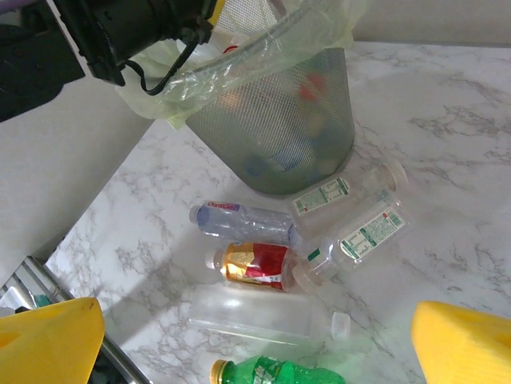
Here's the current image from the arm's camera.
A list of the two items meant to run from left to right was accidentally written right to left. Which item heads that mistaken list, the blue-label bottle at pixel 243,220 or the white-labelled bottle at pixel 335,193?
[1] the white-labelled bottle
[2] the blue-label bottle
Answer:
[1]
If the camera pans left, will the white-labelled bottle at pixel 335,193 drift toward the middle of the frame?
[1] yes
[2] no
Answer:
[2]
